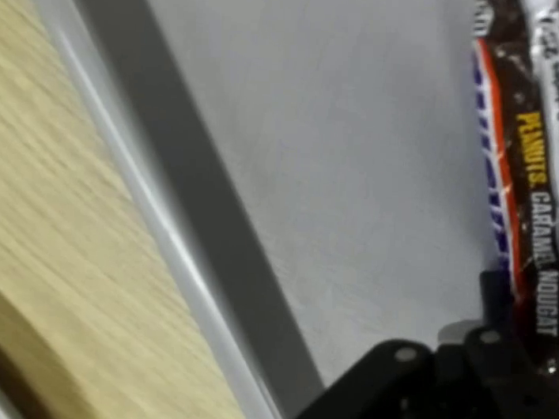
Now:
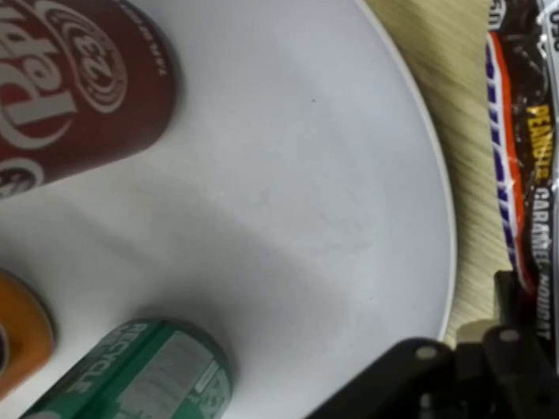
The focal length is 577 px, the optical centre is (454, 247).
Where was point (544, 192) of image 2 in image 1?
moved
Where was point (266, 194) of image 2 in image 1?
out of view
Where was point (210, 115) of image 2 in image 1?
out of view
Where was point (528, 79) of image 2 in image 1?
moved
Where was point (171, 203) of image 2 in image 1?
out of view
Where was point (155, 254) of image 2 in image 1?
out of view
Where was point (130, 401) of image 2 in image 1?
out of view
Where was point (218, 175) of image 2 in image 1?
out of view
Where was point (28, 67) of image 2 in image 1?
out of view
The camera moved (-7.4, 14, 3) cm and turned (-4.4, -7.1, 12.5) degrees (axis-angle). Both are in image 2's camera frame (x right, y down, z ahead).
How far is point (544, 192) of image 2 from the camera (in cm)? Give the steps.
Same point in image 1: it moved, so can't triangulate
Depth by eye ≈ 13.6 cm
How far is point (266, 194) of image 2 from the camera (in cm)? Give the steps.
Same point in image 1: out of view, so can't triangulate
Depth by eye ≈ 21.3 cm
